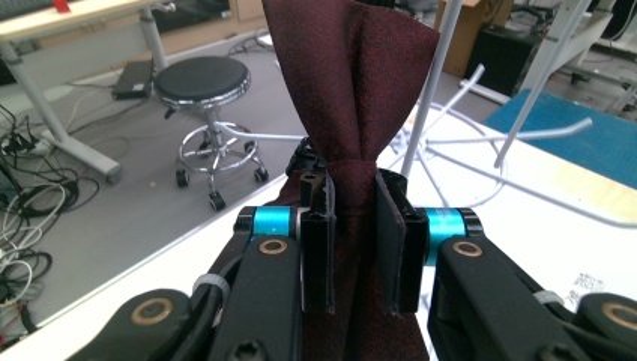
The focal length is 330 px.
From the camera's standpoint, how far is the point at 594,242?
15.13 inches

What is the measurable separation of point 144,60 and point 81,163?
0.99 meters

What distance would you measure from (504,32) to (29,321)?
2530 mm

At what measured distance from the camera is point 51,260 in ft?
3.54

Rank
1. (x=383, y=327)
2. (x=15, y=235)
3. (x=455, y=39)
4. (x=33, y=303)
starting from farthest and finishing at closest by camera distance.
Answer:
(x=455, y=39)
(x=15, y=235)
(x=33, y=303)
(x=383, y=327)

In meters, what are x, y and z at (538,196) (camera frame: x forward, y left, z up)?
(0.438, -0.301, -0.023)

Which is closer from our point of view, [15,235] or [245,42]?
[15,235]

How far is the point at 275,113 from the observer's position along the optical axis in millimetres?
1814

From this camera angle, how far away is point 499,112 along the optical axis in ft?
4.59

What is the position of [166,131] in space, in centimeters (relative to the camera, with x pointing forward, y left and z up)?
(163.5, 76.2, 24.1)

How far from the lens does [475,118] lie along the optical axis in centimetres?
187.3

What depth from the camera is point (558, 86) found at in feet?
7.09

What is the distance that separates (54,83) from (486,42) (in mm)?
2247

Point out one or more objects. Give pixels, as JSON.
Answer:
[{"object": "cloth", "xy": [353, 83]}]

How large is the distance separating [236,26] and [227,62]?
173.7 cm

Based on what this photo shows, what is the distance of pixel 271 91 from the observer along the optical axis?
6.556 ft

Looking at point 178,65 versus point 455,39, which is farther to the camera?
point 455,39

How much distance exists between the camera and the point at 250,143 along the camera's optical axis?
1.50 metres
